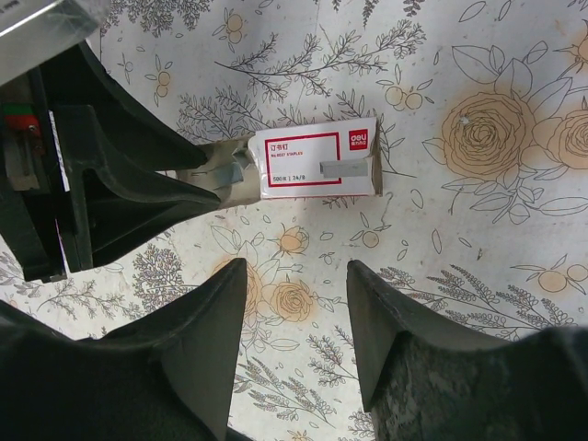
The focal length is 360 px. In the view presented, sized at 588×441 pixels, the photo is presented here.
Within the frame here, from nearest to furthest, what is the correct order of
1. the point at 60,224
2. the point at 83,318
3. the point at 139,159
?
the point at 60,224 → the point at 139,159 → the point at 83,318

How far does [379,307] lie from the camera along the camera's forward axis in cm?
9.1

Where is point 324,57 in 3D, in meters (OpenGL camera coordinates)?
(0.017, 0.089, -0.196)

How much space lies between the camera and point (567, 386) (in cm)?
3.2

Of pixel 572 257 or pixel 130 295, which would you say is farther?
pixel 130 295

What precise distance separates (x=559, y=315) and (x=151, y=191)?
20.0cm

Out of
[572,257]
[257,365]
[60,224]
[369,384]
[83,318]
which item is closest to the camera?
[369,384]

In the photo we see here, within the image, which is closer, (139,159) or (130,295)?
(139,159)

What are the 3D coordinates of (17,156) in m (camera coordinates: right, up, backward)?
(-0.080, 0.018, -0.105)

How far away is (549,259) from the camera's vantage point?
0.169 metres

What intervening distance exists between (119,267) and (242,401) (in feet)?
0.454

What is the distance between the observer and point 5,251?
0.334m

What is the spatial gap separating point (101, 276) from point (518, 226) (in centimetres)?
29.2

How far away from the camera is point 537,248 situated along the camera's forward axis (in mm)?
170

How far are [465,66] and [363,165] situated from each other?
0.067 meters

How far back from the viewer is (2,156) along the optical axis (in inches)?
4.04

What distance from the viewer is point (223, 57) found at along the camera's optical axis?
0.719ft

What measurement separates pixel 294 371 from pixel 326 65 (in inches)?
7.36

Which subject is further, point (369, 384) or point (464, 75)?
point (464, 75)

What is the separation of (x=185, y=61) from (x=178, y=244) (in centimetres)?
12.1

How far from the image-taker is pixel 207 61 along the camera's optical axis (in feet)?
0.733

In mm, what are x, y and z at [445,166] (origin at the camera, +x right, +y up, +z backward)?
(77, 27, -180)

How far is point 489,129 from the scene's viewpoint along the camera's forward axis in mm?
171
